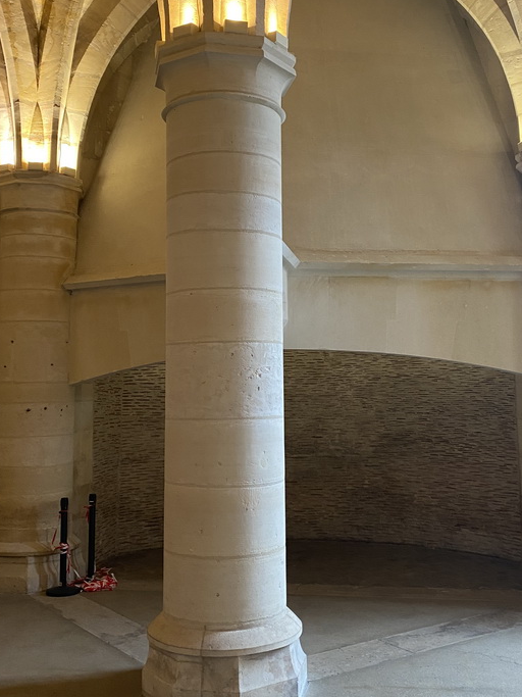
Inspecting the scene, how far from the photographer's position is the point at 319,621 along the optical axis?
708cm

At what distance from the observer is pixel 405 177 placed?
785cm

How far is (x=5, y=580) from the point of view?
8.46m

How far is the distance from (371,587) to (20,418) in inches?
165

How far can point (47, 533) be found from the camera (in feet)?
28.3

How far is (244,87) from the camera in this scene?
17.5ft

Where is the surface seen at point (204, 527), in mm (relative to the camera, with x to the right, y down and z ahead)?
(-369, 1163, 5181)

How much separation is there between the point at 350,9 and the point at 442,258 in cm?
297

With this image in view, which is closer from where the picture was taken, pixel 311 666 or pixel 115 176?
pixel 311 666

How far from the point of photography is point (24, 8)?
8.07 meters

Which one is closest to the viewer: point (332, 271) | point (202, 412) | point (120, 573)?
point (202, 412)

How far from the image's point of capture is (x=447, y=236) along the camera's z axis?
7799 millimetres

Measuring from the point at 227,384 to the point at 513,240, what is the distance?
163 inches

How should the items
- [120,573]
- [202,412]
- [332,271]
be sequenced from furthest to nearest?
[120,573]
[332,271]
[202,412]

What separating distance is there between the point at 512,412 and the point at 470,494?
1.23 meters

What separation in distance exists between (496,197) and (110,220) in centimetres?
418

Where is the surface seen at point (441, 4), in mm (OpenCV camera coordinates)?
(2061, -3912, 8617)

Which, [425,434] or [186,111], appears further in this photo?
[425,434]

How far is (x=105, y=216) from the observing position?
8714 millimetres

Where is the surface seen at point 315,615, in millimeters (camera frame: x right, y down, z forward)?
(502, 2437, 7264)

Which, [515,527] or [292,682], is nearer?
[292,682]

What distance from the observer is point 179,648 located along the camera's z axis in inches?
201

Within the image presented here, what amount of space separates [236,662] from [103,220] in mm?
5261
